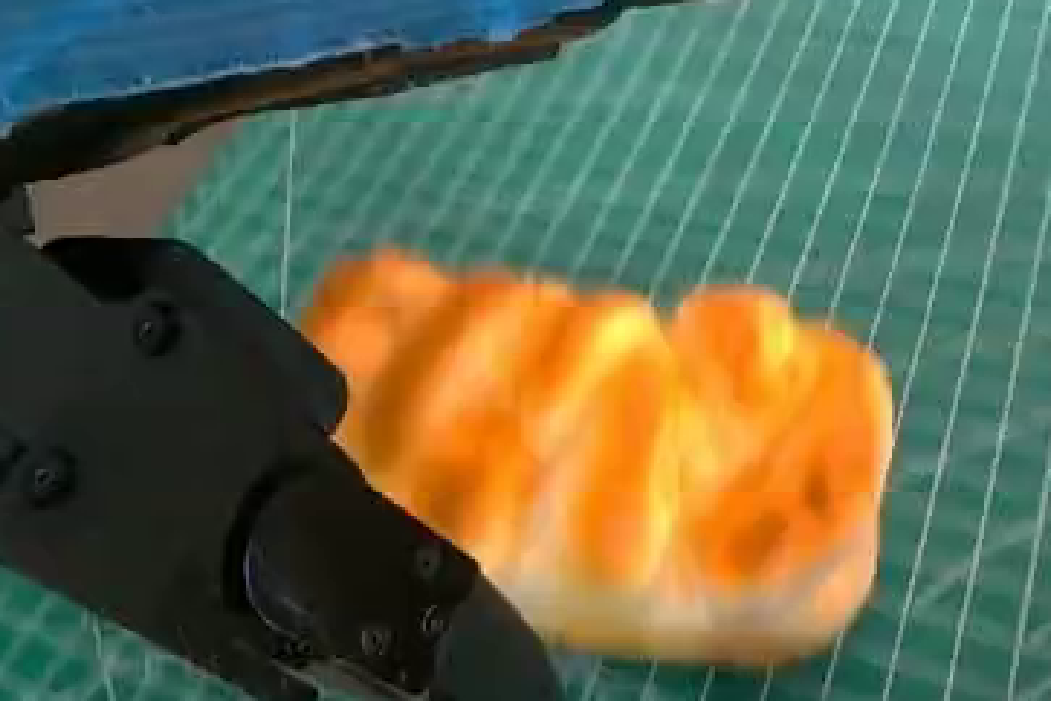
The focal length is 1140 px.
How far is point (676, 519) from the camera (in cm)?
18.1
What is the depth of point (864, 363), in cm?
19.4
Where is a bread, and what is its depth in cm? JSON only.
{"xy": [661, 482], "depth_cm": 18.1}
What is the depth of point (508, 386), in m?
0.191
